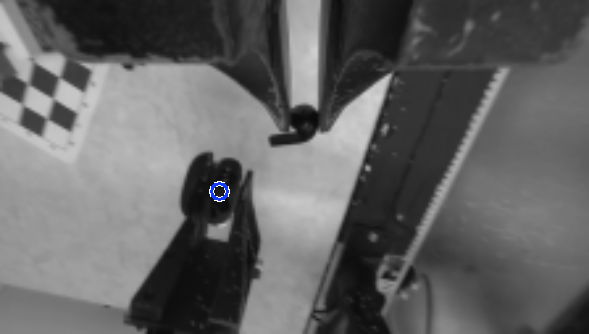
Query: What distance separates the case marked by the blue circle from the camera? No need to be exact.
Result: Roughly 23 cm from the viewpoint.
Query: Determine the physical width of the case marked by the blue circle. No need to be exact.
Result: Maybe 2 cm.
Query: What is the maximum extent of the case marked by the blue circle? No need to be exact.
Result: around 5 cm
